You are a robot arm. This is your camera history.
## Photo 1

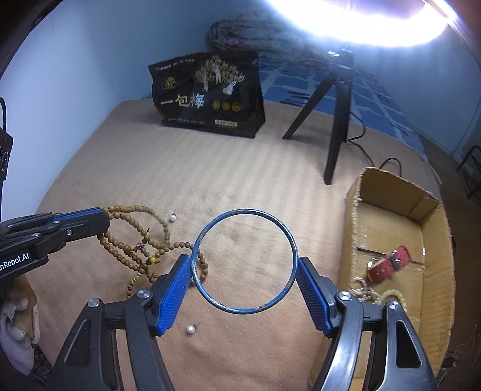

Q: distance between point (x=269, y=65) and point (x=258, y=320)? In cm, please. Point (x=269, y=65) and point (x=258, y=320) are 90.5 centimeters apart.
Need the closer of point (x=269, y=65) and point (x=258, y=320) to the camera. In the comparison between point (x=269, y=65) and point (x=258, y=320), the closer to the camera is point (x=258, y=320).
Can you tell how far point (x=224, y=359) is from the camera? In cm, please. The camera sees point (x=224, y=359) at a depth of 14.7 centimeters.
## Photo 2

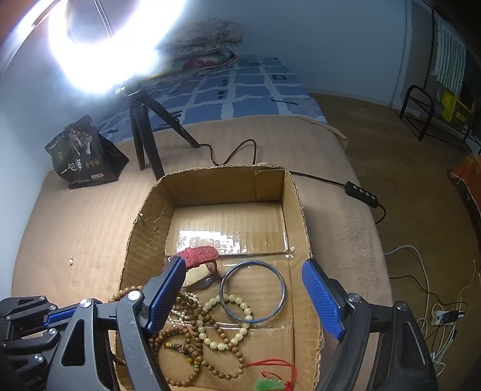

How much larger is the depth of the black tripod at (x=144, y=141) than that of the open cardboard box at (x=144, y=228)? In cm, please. The distance from the camera to the black tripod at (x=144, y=141) exceeds that to the open cardboard box at (x=144, y=228) by 4.3 centimeters.
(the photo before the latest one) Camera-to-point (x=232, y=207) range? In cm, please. The z-distance from the camera to point (x=232, y=207) is 24.6 centimeters.
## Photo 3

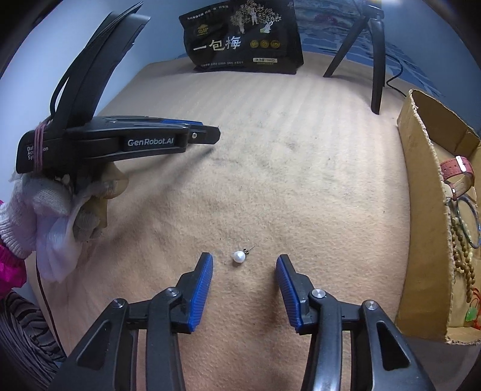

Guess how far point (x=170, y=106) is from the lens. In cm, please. The estimated depth of point (x=170, y=106) from the camera is 26.5 centimeters.
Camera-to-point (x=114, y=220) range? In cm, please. Relative to the camera, point (x=114, y=220) sits at a depth of 17.8 centimeters.
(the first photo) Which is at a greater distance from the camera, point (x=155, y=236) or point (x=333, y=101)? Checking point (x=155, y=236) against point (x=333, y=101), the farther from the camera turns out to be point (x=333, y=101).
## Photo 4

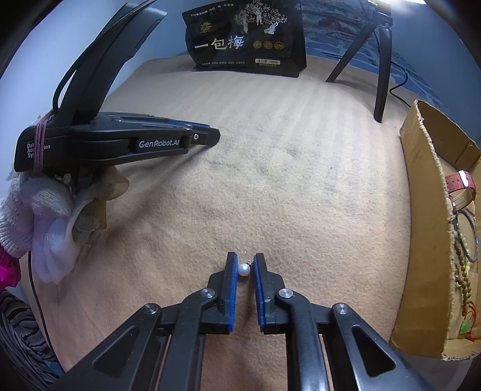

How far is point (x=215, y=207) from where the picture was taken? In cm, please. The z-distance from the camera to point (x=215, y=207) is 15.3 centimeters.
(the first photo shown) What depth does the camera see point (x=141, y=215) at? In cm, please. The z-distance from the camera to point (x=141, y=215) is 24.7 centimeters.
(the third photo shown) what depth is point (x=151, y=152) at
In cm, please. Point (x=151, y=152) appears at a camera distance of 10.7 centimeters.
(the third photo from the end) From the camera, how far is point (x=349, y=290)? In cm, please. From the lens, point (x=349, y=290) is about 18.0 centimeters away.
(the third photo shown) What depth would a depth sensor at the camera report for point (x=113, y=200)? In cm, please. The estimated depth of point (x=113, y=200) from the camera is 19.3 centimeters.
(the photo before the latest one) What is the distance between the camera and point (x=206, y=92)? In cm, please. The scene depth at point (x=206, y=92) is 26.4 centimeters.
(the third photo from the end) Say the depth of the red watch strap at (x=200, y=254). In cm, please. The photo places the red watch strap at (x=200, y=254) at a depth of 16.5 centimeters.
